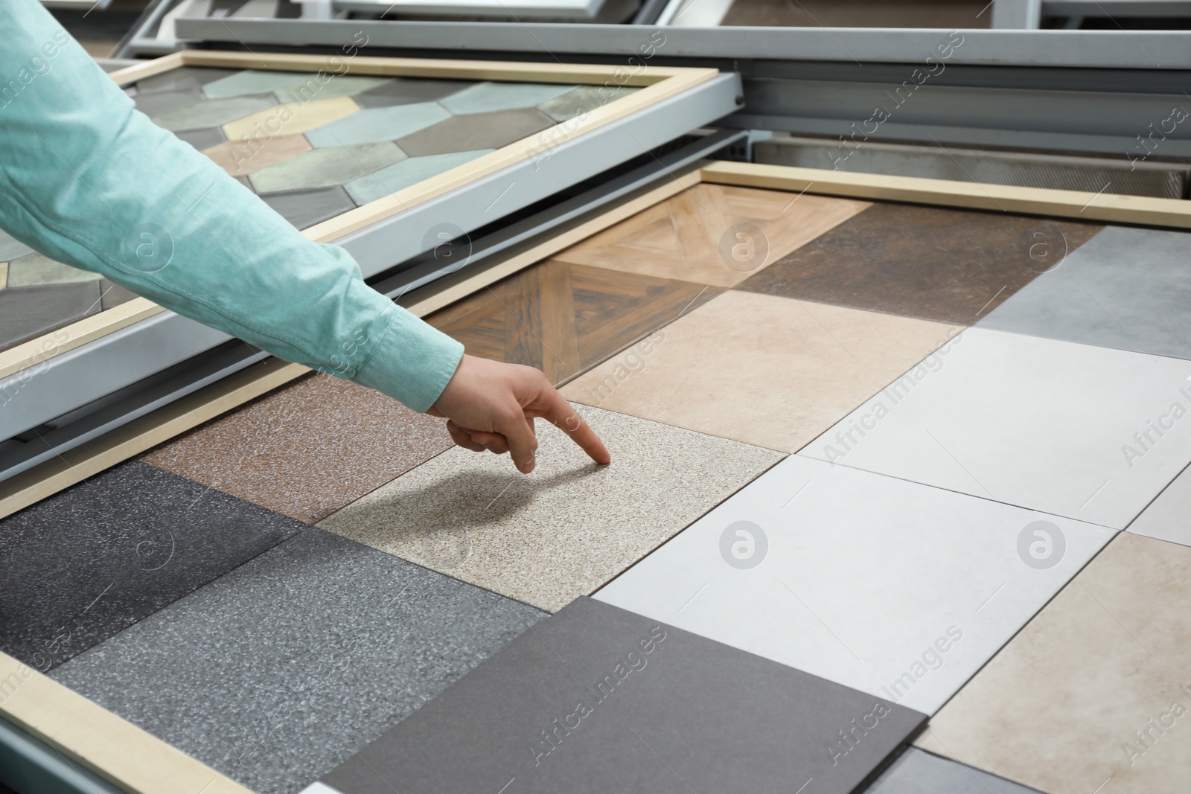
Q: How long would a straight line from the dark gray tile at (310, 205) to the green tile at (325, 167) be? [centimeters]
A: about 14 cm
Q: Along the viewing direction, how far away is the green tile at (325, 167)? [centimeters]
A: about 192 cm
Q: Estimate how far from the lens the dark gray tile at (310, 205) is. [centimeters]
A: about 179 cm
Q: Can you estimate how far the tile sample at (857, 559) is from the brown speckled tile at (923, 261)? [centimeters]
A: about 56 cm
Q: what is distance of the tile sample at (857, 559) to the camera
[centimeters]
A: about 128 cm
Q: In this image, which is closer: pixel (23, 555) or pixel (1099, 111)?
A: pixel (23, 555)
